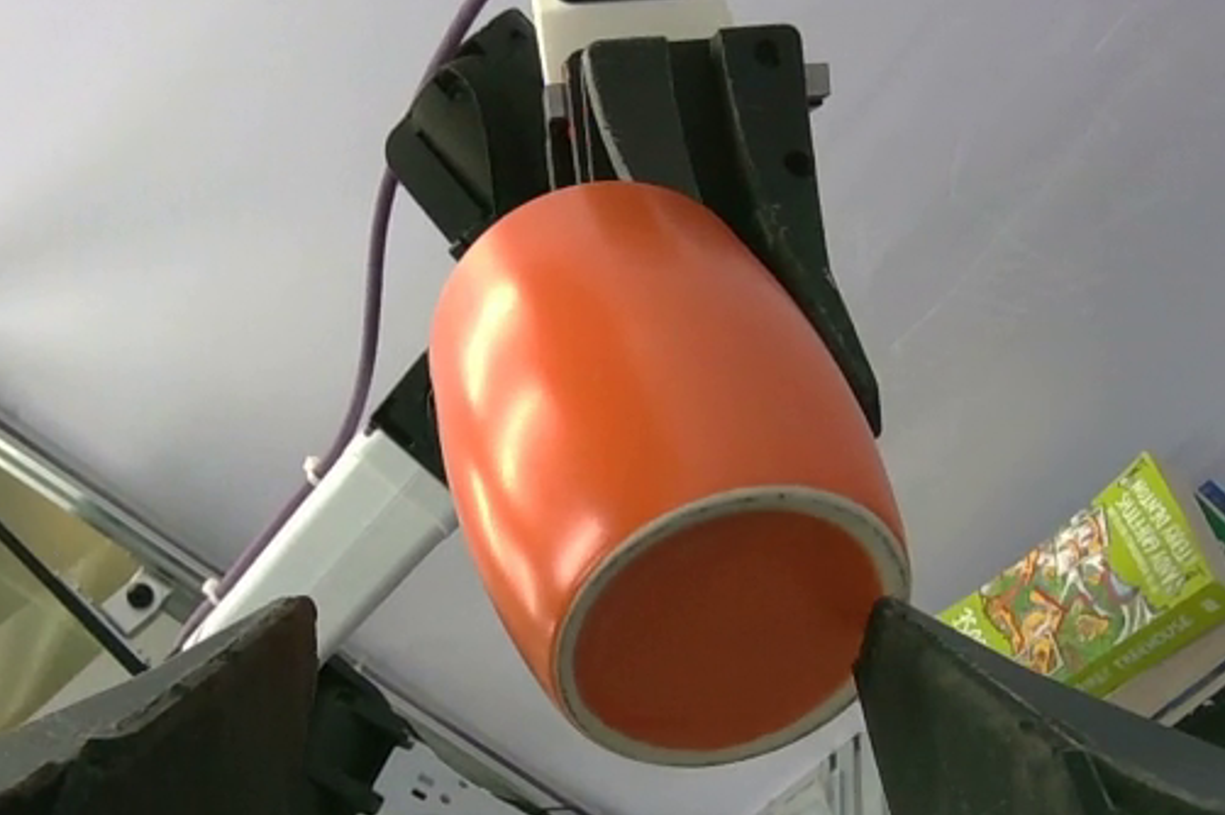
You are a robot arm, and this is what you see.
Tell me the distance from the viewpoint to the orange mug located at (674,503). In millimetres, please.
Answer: 129 mm.
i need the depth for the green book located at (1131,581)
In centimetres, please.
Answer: 53.1 cm.
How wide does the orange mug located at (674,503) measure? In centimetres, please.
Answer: 6.6 cm.
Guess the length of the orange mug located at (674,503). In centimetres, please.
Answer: 11.4 cm.
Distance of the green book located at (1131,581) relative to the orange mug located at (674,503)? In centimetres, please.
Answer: 49.9 cm.
